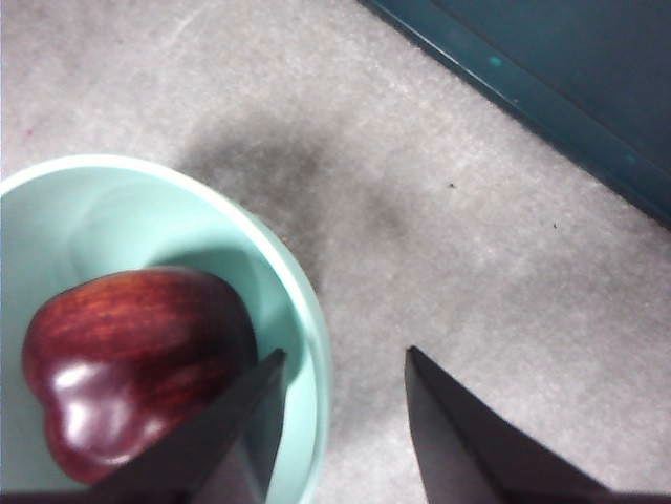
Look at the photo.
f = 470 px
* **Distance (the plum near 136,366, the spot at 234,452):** 0.055m
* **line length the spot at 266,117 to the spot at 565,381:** 0.132m
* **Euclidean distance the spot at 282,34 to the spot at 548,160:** 0.097m
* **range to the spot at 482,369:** 0.157m
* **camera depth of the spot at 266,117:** 0.164m
